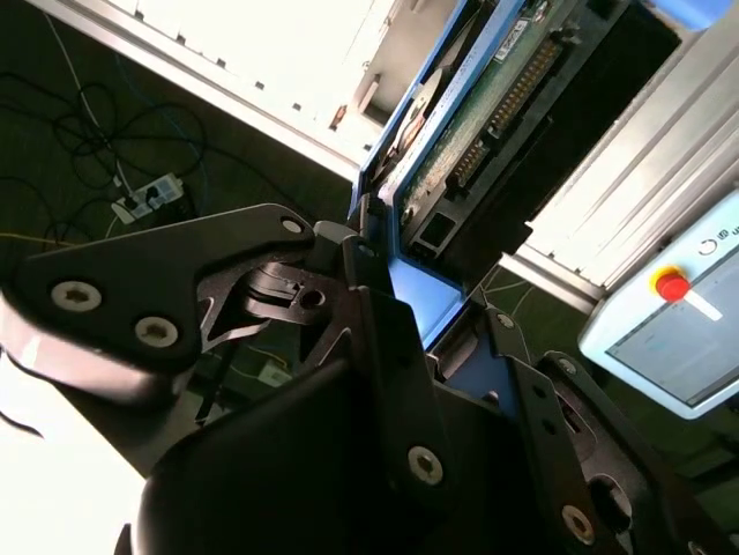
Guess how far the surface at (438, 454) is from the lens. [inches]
approximately 2.8 in
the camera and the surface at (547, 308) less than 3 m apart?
yes
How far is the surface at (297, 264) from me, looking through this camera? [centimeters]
approximately 11.0 cm
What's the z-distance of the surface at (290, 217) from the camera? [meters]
approximately 0.115 m
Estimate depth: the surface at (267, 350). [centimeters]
approximately 159.2 cm
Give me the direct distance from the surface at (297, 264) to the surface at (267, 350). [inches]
approximately 60.6 in
